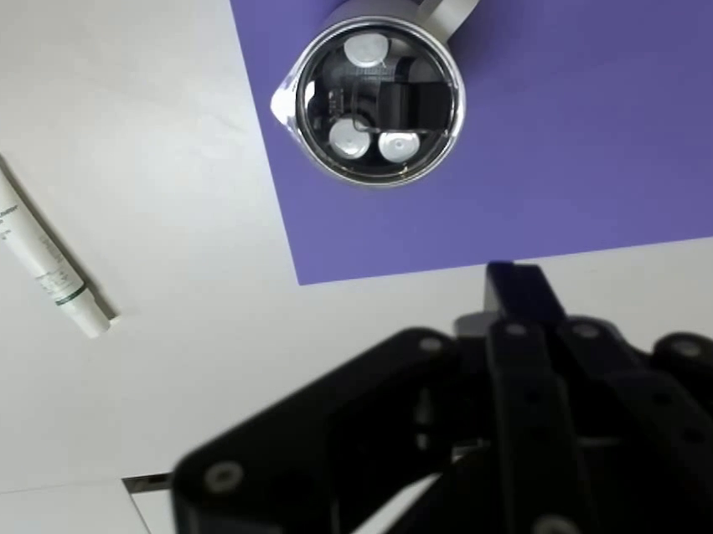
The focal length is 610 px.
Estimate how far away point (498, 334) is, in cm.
12.6
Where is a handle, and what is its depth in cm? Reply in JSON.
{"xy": [449, 3], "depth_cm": 29.5}
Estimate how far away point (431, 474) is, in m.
0.121
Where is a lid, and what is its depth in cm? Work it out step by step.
Pixel: (80, 306)
Edge pixels: (74, 298), (99, 335)
Span in pixels = √((99 − 74)² + (335 − 298)²) = 45 px
Actual span ≈ 3.2 cm
Distance = focal length × actual span ÷ span in pixels = 610 × 3.2 ÷ 45 = 43.4 cm
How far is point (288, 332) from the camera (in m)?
0.479
